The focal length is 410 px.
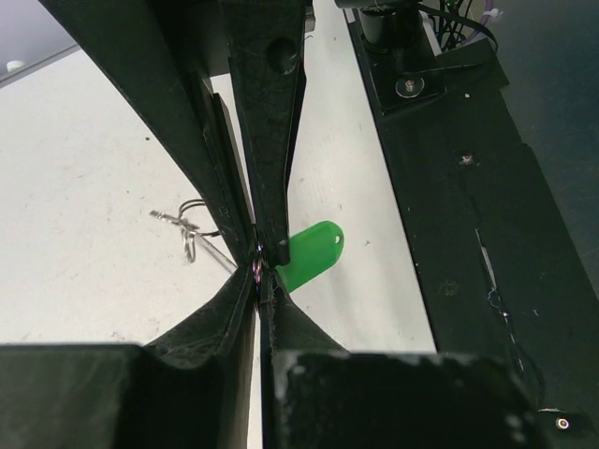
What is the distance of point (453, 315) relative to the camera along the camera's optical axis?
0.375 meters

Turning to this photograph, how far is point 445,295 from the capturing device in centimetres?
38.2

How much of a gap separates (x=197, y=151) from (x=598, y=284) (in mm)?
371

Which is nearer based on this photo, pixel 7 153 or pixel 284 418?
pixel 284 418

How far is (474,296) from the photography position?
14.74 inches

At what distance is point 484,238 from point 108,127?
1.749 feet

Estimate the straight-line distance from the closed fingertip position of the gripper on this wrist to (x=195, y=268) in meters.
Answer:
0.344

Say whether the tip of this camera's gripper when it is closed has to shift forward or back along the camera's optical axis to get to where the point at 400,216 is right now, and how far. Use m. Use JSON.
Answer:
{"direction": "forward", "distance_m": 0.272}

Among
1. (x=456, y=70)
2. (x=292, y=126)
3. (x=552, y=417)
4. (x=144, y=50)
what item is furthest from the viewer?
(x=456, y=70)

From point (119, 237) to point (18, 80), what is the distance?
1.456ft

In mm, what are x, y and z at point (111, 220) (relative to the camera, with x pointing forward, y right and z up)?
(539, -258, 6)

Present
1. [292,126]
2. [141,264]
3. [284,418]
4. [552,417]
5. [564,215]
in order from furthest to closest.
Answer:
[141,264] → [564,215] → [552,417] → [292,126] → [284,418]

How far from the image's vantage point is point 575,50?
1.369 feet

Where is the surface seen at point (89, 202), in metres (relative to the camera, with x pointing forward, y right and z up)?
(0.561, -0.302, 0.032)

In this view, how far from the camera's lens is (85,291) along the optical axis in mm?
514

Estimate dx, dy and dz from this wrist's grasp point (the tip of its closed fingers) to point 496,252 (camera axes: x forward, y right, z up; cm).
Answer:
(23.1, 19.4, -0.7)

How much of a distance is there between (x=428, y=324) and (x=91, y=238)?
0.443 metres

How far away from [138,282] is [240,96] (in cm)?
44.2

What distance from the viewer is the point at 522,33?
440mm

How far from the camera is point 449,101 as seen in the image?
439 mm

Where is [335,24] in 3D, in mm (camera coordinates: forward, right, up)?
(523, 45, 255)

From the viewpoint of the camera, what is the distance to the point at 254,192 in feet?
0.423

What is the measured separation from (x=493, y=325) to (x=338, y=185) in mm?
203

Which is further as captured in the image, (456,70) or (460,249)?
(456,70)

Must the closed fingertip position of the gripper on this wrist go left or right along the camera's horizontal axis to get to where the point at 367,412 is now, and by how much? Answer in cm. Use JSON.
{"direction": "right", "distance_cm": 2.0}

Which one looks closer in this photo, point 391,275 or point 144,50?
point 144,50

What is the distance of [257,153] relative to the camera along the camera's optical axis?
0.118m
